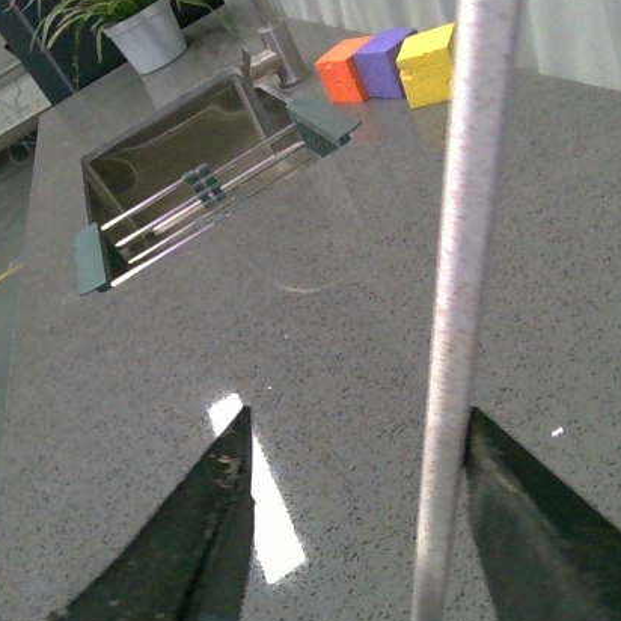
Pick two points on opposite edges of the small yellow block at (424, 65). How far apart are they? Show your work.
Physical size ≈ 7.9 cm
Endpoints: (422, 106), (426, 33)
Size in the image = sqrt((426 - 422)^2 + (106 - 33)^2) = 73 px
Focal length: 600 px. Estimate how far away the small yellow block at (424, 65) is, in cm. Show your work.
Depth = focal length * physical size / size in the image = 600 * 7.9 / 73 = 64.9 cm
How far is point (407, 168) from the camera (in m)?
0.586
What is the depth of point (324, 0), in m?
1.060
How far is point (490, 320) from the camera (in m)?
0.390
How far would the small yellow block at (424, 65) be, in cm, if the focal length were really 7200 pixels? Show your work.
Depth = focal length * physical size / size in the image = 7200 * 7.9 / 73 = 779.2 cm
